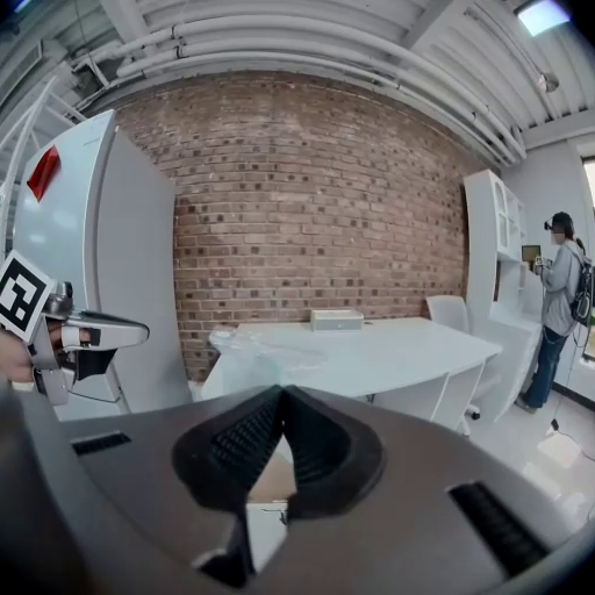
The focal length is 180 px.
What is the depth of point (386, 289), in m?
1.05
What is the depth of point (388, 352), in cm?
60.8
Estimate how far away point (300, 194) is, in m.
0.88
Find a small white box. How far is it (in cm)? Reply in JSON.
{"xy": [337, 318], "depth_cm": 82.1}
